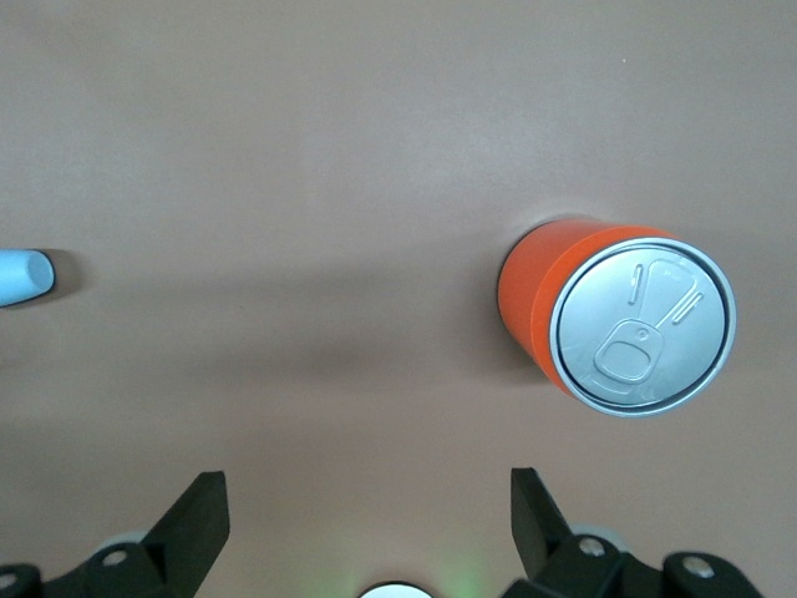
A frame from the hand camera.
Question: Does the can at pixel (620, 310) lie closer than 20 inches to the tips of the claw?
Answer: yep

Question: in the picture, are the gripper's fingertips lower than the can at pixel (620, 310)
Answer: yep

